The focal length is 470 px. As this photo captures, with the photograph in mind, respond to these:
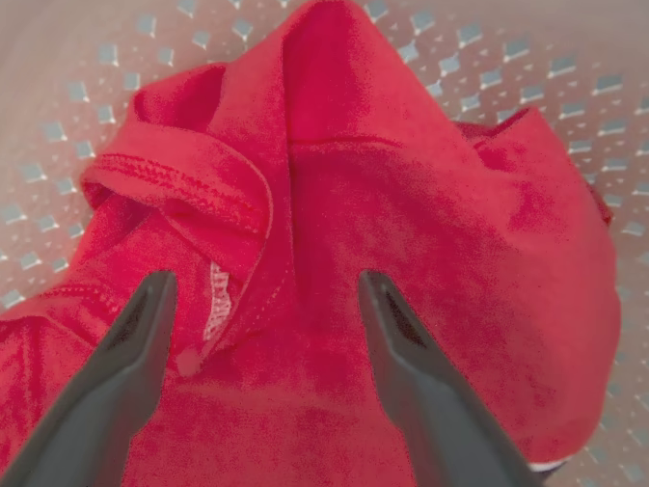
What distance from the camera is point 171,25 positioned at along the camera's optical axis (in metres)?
0.134

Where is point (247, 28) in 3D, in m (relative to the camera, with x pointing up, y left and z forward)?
(0.065, 0.023, 0.142)

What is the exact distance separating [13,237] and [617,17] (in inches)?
6.71

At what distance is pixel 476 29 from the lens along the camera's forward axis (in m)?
0.125

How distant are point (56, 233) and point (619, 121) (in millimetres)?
176

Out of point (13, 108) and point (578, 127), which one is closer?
point (13, 108)

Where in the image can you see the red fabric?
(341, 236)

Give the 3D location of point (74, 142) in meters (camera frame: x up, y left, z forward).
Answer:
(0.032, 0.078, 0.141)

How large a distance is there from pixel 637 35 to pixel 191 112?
0.116 meters

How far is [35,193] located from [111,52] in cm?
4.9

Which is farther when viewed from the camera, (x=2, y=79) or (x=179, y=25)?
(x=179, y=25)

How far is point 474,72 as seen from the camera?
140 mm

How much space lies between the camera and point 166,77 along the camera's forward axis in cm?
14.7

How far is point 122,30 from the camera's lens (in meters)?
0.127

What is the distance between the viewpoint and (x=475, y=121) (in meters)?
0.159

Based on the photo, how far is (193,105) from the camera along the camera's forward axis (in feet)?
0.473

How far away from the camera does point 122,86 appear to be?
5.58 inches
